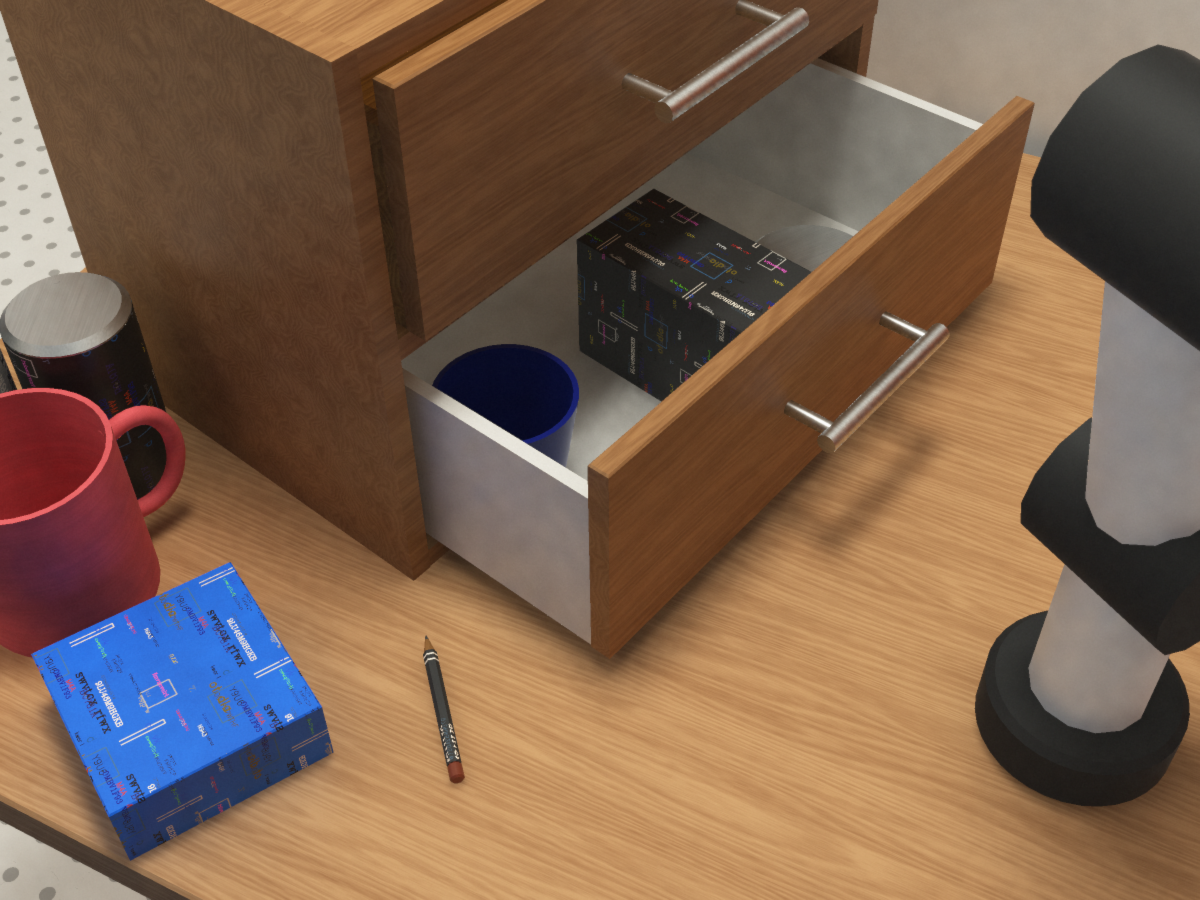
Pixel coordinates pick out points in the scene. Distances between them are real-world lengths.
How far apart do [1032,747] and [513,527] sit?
26.3 centimetres

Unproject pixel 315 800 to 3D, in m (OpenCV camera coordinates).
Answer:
(-0.133, 0.164, 0.676)

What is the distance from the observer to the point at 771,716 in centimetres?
70.7

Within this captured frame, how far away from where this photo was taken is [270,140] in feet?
1.993

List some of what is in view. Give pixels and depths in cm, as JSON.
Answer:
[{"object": "box", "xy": [670, 290], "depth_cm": 77.6}]

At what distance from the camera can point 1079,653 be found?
0.629 m

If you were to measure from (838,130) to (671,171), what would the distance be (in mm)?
133

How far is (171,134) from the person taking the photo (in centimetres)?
66.3

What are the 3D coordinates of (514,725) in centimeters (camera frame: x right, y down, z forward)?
(-4.2, 13.4, 70.4)

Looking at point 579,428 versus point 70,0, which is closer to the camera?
point 70,0

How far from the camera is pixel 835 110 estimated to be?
2.970 feet

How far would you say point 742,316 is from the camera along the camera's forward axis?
0.761 metres

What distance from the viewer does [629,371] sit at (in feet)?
2.769

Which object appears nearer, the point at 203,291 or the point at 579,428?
the point at 203,291

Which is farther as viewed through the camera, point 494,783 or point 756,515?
point 756,515

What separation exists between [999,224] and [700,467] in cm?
30.1

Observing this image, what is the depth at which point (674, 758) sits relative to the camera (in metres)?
0.691

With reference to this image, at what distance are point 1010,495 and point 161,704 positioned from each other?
18.23 inches
